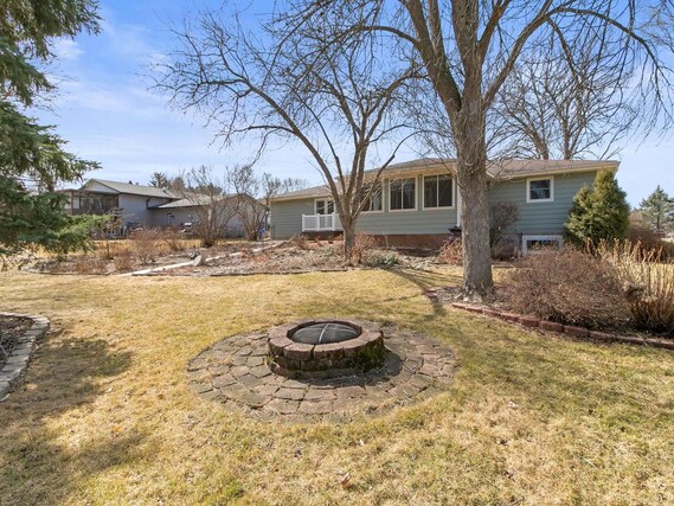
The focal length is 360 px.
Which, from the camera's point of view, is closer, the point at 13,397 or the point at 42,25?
the point at 13,397

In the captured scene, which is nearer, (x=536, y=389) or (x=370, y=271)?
(x=536, y=389)

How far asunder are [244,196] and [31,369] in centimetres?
2292

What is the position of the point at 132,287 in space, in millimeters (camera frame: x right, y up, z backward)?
(-4735, -795, -8487)

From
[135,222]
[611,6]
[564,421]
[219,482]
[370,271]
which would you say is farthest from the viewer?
[135,222]

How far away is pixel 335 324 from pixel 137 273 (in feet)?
29.7

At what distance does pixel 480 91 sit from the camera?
589 centimetres

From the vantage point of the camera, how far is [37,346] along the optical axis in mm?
4597

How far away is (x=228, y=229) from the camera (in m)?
30.4

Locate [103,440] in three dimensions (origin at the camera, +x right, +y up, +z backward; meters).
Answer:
(-1.65, -1.32, -2.60)

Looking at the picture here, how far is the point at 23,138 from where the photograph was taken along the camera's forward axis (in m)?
3.98

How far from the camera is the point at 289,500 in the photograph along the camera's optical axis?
1.98m

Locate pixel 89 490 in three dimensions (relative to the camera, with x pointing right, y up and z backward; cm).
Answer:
(-142, -136, -211)

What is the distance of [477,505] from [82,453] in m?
2.50

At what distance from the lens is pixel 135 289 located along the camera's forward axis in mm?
8170

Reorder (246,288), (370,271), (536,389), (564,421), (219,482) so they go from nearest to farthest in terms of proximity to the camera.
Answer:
(219,482)
(564,421)
(536,389)
(246,288)
(370,271)

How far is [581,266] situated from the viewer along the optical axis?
471cm

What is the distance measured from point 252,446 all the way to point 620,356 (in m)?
3.81

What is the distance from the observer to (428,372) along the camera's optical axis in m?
3.44

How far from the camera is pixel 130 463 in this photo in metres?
2.33

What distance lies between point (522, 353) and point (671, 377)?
1216 mm

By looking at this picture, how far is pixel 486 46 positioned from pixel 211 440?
21.0 ft
